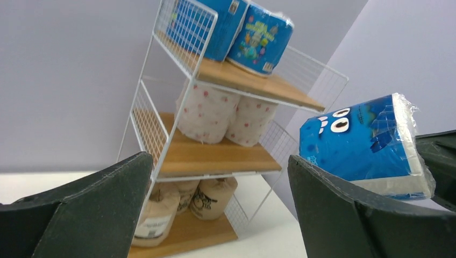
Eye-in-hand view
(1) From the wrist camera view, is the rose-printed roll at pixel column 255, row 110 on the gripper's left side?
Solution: no
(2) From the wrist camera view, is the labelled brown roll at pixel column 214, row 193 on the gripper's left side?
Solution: yes
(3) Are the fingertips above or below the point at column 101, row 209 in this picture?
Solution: above
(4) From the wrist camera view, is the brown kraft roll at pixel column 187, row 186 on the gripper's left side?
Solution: yes
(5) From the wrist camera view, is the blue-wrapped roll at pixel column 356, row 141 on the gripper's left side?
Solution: no
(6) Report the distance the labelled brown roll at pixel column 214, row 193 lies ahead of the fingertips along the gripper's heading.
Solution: about 17cm
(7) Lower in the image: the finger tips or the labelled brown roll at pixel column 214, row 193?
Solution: the labelled brown roll at pixel column 214, row 193
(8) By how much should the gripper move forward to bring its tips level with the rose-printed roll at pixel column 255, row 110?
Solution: about 27cm
